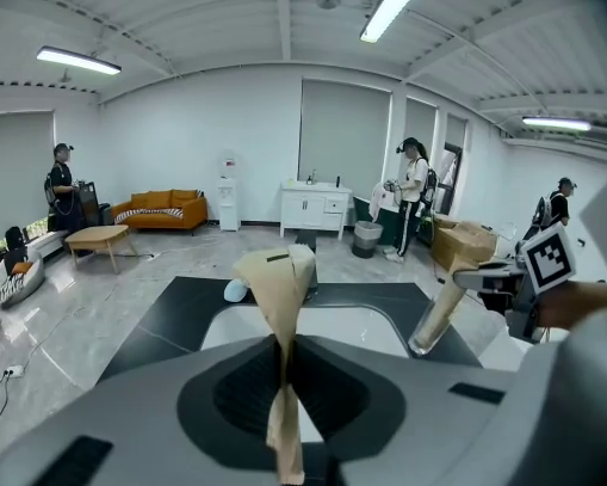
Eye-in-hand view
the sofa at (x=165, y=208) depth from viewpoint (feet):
9
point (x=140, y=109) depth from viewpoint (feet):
7
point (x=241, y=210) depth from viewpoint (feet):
10
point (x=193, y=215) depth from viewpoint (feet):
8
